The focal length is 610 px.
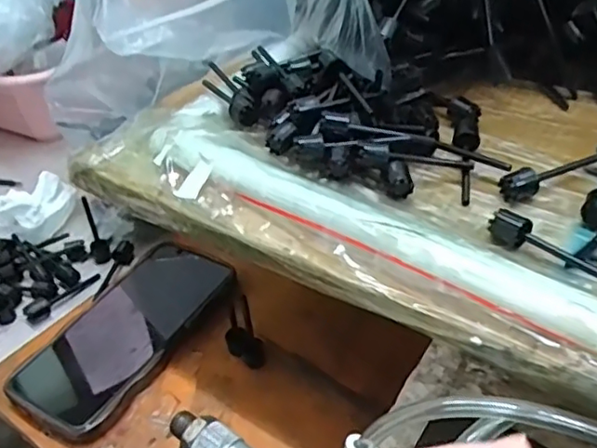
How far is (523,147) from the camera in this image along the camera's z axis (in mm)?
356

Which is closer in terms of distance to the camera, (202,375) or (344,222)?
(344,222)

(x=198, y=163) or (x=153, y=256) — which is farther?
(x=153, y=256)

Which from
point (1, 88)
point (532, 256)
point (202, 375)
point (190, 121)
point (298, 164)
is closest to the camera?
point (532, 256)

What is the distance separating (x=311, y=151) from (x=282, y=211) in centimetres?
3.8

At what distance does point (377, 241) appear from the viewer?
282 millimetres

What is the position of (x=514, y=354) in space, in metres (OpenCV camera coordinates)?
(0.086, 0.052, 0.244)

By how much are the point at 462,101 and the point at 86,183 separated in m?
0.235

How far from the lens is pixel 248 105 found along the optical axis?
1.184 ft

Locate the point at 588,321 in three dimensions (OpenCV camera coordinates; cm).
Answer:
(11.0, 3.7, 23.2)

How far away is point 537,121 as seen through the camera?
0.376 meters

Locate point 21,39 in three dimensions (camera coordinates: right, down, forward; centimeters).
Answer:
(-25.9, -17.3, 57.2)

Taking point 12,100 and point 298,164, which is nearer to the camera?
point 298,164

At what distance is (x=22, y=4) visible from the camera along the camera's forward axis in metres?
0.563

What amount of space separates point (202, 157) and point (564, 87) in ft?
0.783

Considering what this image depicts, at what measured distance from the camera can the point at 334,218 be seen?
0.973ft

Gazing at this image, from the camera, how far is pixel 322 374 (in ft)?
1.331

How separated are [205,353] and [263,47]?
0.694 feet

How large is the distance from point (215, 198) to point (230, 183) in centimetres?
1.1

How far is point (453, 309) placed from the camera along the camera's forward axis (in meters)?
0.257

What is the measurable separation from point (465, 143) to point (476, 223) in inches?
2.42

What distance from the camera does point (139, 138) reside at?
14.60 inches

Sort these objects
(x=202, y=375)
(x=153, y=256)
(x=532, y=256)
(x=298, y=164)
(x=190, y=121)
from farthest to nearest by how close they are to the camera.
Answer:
(x=153, y=256) → (x=202, y=375) → (x=190, y=121) → (x=298, y=164) → (x=532, y=256)
